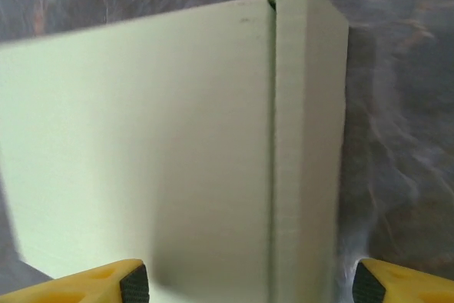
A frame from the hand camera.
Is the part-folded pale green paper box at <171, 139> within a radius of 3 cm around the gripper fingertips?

No.

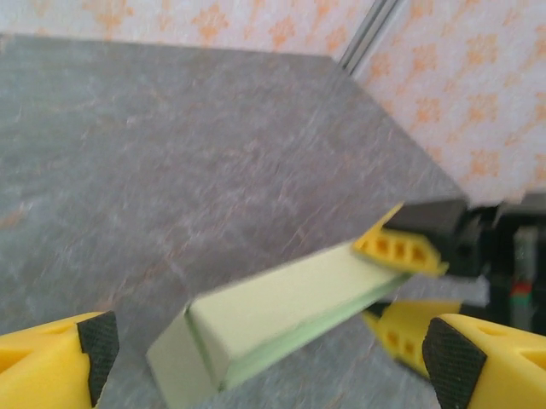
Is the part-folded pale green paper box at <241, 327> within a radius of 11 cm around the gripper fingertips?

Yes.

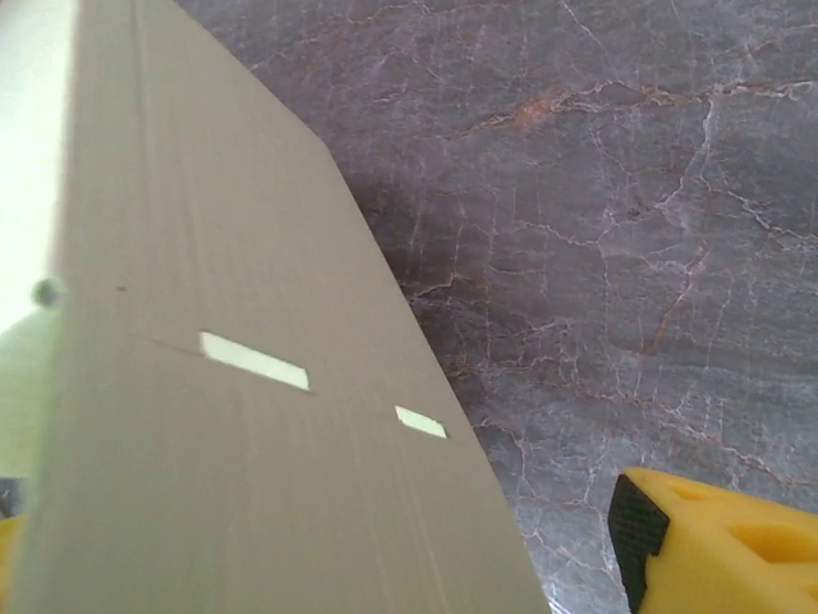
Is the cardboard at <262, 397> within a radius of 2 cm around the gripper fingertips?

No.

